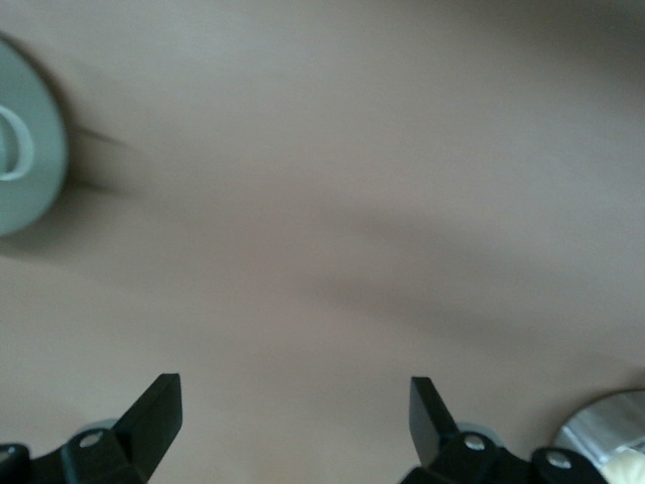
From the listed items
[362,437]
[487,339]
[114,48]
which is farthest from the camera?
[362,437]

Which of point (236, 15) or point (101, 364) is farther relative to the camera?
point (101, 364)

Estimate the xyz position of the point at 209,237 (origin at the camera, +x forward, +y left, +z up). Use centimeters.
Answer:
(51.1, 15.2, 0.8)

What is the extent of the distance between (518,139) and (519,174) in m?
0.043

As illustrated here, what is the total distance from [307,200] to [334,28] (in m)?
0.198

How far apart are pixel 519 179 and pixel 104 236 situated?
0.539 metres

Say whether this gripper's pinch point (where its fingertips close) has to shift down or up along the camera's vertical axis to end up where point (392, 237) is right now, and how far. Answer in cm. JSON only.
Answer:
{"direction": "up", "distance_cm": 6.8}

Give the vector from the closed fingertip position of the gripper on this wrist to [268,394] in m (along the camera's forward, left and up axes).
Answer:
(0.416, 0.073, -0.166)

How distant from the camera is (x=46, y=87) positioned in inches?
18.19

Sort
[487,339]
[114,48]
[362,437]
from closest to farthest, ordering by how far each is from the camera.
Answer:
[114,48] < [487,339] < [362,437]

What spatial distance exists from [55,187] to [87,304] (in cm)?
17.4

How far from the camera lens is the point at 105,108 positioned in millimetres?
467

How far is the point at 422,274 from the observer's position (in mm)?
518

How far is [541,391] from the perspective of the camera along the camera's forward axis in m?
0.566

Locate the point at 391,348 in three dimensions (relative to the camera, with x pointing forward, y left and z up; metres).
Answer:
(0.551, -0.094, -0.148)

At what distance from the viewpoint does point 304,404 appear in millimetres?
584

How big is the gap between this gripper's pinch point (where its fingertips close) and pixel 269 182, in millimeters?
356

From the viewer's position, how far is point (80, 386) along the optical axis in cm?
58.6

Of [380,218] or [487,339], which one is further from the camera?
[487,339]

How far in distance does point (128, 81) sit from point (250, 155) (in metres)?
0.166

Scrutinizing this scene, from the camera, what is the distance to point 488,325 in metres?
0.537

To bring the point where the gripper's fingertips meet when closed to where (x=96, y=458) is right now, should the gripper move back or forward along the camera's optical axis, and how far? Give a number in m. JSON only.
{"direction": "back", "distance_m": 0.066}

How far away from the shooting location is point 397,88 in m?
0.451

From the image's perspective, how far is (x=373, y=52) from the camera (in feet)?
1.448

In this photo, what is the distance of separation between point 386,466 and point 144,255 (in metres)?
0.488

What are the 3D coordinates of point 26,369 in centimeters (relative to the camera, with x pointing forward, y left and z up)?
(57.9, 44.7, -18.9)

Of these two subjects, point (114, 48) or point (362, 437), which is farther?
point (362, 437)
